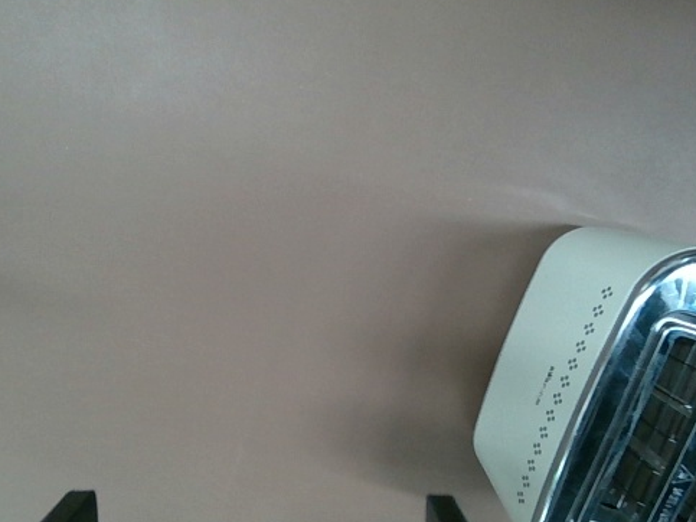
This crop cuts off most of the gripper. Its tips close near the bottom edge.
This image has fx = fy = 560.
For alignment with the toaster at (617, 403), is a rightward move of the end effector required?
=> yes
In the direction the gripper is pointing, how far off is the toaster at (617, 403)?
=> 7in ahead.
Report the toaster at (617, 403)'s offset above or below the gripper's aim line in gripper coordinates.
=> It's 1in down in the gripper's frame.
